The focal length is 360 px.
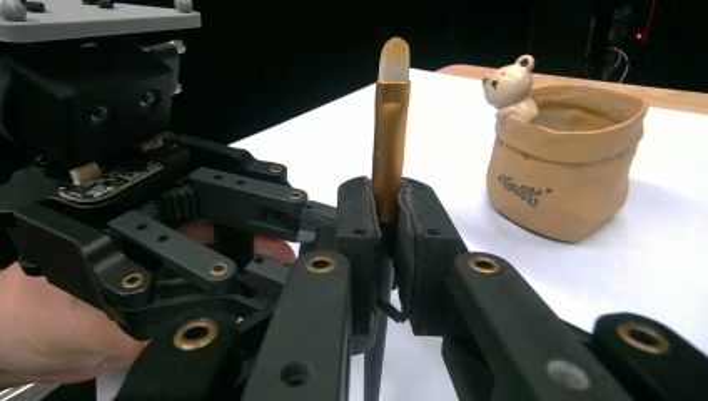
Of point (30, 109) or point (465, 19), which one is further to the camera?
point (465, 19)

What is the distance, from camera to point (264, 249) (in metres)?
0.161

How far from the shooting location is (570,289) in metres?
0.201

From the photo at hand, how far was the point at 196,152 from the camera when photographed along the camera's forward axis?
0.516 ft

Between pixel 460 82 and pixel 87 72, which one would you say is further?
pixel 460 82

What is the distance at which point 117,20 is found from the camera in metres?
0.101

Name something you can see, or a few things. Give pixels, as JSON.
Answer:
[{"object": "makeup brush", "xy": [389, 124]}]

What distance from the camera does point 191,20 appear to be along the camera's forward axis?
12.4cm

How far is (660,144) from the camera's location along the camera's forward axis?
0.967ft

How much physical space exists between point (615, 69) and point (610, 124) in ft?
5.589

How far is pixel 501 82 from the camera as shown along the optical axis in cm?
21.2

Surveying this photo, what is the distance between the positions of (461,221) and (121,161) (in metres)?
0.215

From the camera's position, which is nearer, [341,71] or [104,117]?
[104,117]

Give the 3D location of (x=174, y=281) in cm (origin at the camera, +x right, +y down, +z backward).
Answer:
(-5.2, 2.4, -10.6)

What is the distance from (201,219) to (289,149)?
0.280m

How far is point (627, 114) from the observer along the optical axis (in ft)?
0.691

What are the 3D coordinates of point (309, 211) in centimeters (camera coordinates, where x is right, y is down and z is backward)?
(-1.6, 0.4, -14.0)

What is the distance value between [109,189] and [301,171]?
0.847ft
